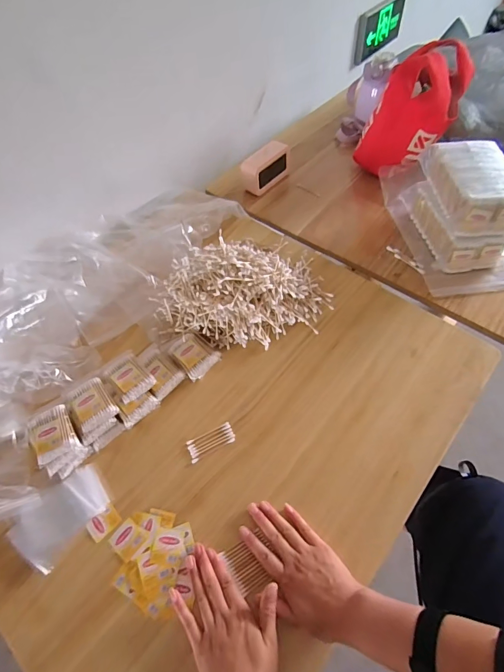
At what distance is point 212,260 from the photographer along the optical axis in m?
0.64

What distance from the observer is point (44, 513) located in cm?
55.3

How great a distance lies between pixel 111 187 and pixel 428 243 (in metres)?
0.68

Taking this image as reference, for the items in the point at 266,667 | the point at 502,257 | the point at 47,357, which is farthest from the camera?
the point at 502,257

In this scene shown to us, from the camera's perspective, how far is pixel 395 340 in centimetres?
67.4

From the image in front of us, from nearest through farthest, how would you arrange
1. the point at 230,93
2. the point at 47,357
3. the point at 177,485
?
the point at 177,485 < the point at 47,357 < the point at 230,93

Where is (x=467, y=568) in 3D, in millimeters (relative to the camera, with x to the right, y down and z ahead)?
(281, 303, 486)

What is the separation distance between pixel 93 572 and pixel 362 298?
0.62 m

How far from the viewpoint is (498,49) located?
34.81 inches

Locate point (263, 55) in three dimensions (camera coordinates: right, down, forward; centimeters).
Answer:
(3.2, -75.3, 100.5)

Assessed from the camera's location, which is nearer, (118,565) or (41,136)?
(118,565)

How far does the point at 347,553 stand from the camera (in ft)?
1.64

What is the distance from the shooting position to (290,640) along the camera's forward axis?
0.44 meters

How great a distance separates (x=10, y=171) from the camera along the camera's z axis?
2.243ft

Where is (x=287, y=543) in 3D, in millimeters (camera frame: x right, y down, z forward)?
(47, 273, 495)

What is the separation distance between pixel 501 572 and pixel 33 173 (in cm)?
96.3

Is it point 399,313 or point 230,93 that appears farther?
point 230,93

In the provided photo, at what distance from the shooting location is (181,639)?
0.47m

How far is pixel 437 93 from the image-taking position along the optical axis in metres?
0.76

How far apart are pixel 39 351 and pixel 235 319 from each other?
0.35 meters

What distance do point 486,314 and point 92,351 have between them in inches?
28.60

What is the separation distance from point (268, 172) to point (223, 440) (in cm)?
66.1

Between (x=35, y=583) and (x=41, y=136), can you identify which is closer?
(x=35, y=583)
